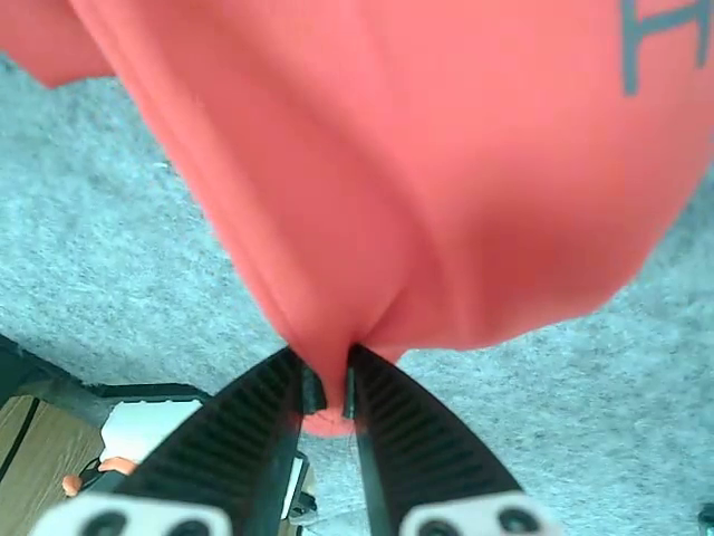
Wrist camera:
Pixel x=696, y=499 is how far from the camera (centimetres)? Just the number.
22.2
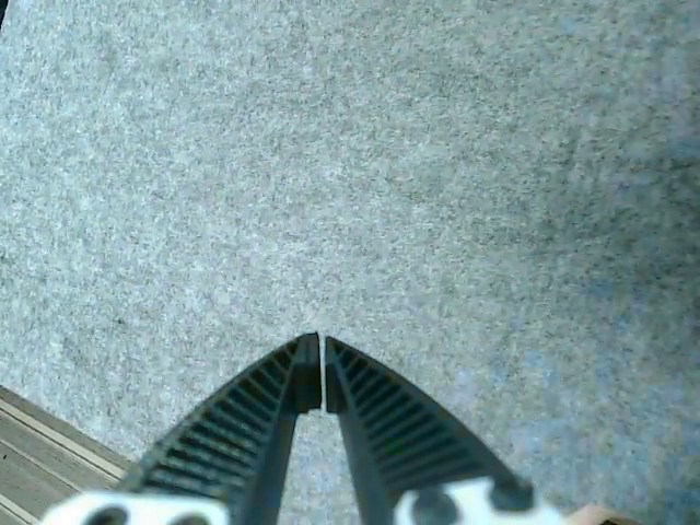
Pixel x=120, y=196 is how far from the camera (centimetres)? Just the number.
30.7
